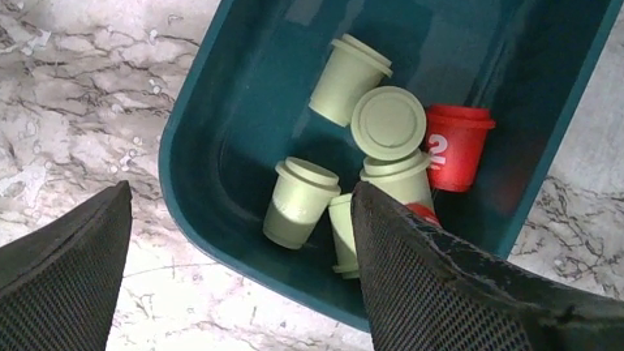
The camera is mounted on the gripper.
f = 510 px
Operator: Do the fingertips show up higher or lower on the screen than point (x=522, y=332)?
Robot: higher
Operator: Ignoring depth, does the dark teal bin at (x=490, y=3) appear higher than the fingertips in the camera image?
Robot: yes
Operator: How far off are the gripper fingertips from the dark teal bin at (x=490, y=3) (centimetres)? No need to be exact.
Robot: 22
